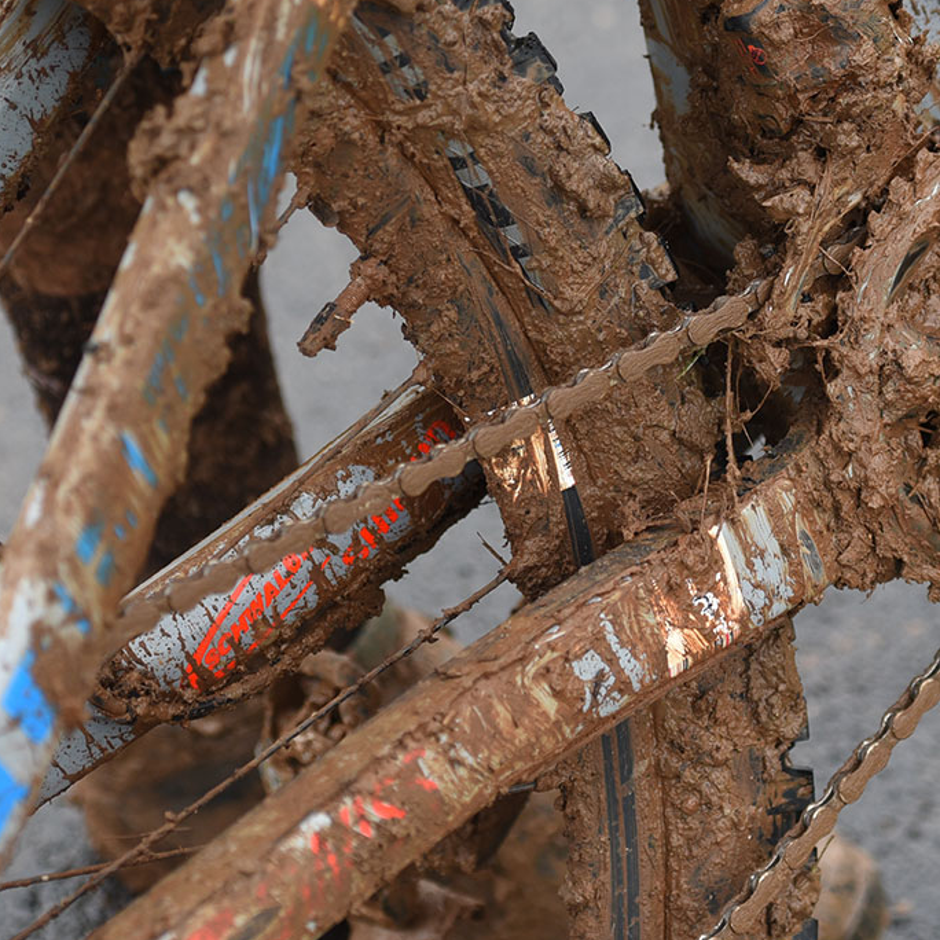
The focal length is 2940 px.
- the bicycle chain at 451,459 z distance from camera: 82.1 centimeters
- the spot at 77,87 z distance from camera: 91.1 centimeters
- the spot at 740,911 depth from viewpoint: 87.6 centimeters
